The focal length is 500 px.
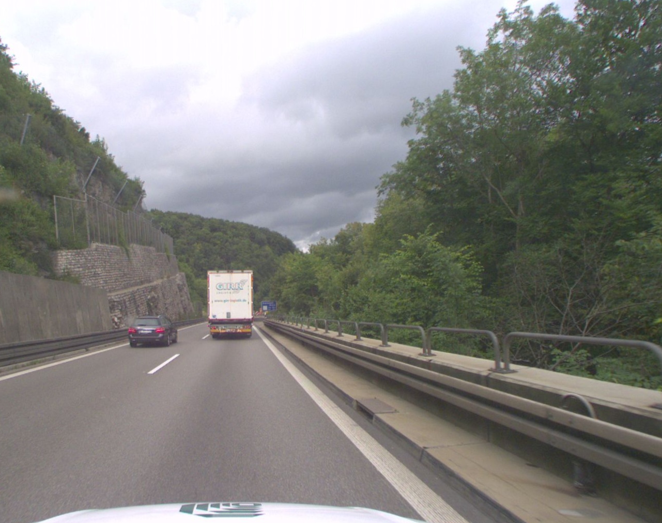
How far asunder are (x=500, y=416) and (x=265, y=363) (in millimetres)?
10619

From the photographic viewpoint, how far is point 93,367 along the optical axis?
1286 cm

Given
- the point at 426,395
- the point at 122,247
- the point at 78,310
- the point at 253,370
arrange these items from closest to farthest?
the point at 426,395 < the point at 253,370 < the point at 78,310 < the point at 122,247

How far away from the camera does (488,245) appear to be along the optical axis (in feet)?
112

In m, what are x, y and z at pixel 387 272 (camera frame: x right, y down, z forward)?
(2.95, 0.72, 31.06)

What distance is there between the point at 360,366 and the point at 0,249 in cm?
1749

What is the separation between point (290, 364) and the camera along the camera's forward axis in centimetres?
1430

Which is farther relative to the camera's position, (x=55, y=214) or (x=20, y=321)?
(x=55, y=214)

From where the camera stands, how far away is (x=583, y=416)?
384 centimetres

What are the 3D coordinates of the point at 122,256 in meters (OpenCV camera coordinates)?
(-16.42, -0.56, 37.14)

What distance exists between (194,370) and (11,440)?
738cm

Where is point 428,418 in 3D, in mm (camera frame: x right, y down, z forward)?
(1148, 1943, 6521)

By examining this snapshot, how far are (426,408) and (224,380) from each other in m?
5.39

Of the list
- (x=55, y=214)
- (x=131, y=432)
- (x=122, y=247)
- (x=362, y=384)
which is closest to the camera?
(x=131, y=432)

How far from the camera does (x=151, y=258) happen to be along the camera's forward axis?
50973 millimetres

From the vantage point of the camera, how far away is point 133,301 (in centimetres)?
3354

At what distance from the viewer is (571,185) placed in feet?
90.8

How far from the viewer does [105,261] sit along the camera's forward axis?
1233 inches

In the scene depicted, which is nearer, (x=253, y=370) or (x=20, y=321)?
(x=253, y=370)

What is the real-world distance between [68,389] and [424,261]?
2316cm

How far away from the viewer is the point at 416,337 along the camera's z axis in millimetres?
26841

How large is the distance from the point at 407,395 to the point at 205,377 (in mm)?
5389

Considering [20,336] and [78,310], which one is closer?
[20,336]
